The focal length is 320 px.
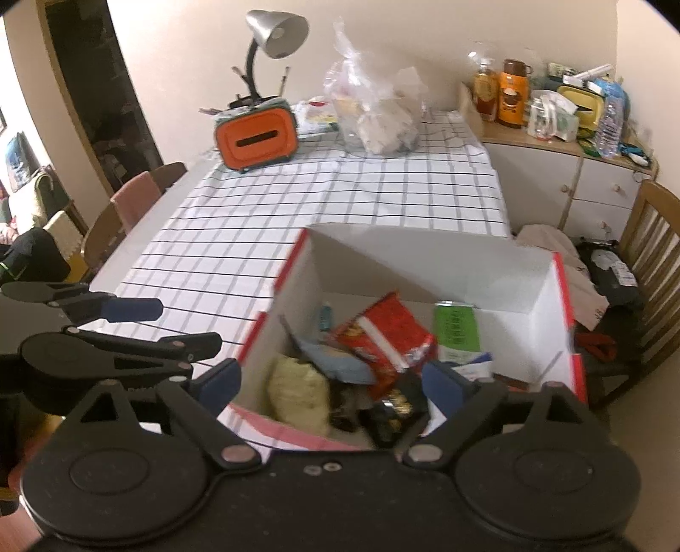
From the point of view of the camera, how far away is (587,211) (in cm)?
67.4

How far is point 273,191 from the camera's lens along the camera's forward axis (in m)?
0.623

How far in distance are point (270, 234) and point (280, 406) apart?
0.334 m

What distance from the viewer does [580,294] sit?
0.619 meters

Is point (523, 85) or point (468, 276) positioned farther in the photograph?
point (523, 85)

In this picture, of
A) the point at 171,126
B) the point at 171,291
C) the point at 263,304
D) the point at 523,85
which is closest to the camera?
the point at 263,304

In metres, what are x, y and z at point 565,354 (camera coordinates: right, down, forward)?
(0.194, 0.055, 0.210)

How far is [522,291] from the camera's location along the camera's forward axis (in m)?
0.316

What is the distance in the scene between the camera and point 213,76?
35.66 inches

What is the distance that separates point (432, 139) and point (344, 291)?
529 millimetres

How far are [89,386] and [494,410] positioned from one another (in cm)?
14.8

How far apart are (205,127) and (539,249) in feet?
4.083

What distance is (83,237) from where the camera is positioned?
1.592 metres

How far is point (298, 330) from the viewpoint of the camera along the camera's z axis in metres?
0.350

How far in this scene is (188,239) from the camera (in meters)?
0.564

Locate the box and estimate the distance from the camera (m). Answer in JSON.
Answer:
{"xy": [425, 263], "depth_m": 0.337}

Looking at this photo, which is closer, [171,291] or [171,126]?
[171,291]

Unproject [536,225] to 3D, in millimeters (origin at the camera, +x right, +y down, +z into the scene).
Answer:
(568, -179, 745)
